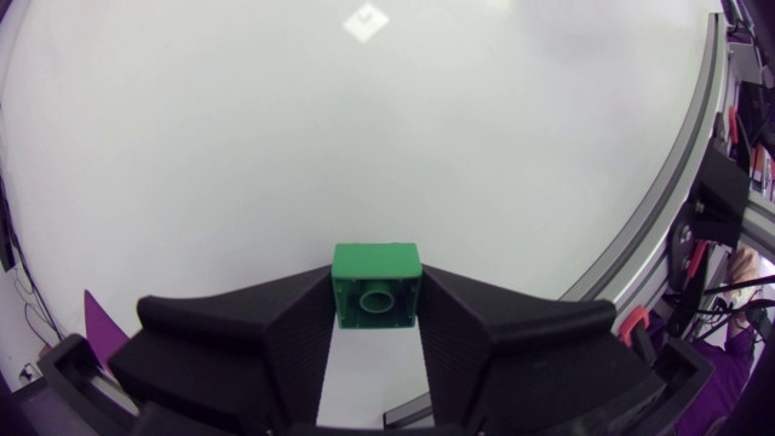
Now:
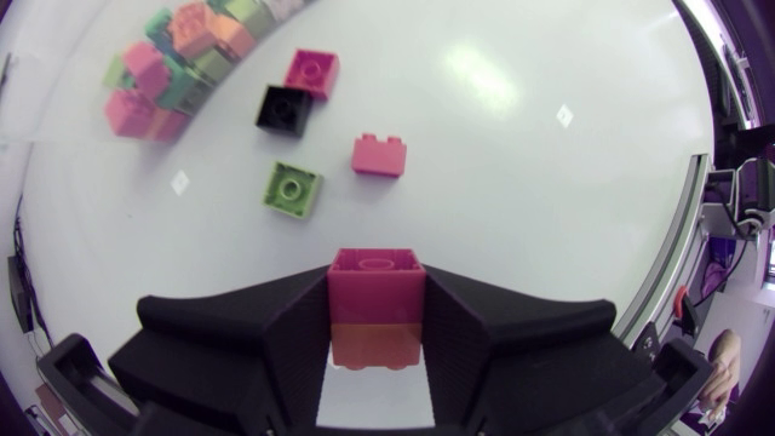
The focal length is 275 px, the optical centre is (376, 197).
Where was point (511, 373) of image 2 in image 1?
on the gripper
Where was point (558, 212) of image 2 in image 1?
out of view
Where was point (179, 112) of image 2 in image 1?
out of view
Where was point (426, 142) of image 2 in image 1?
out of view
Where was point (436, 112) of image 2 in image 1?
out of view
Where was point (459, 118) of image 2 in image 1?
out of view
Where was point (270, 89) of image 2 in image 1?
out of view
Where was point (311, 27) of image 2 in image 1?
out of view
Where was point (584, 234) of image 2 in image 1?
out of view
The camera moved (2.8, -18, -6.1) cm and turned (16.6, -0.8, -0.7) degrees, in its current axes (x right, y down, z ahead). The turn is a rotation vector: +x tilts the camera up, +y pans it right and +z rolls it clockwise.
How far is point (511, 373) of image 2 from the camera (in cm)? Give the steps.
Same point in image 1: it moves with the camera, so can't triangulate
Depth: about 3.5 cm
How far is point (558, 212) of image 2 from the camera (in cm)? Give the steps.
Same point in image 1: out of view, so can't triangulate
Depth: about 19.4 cm
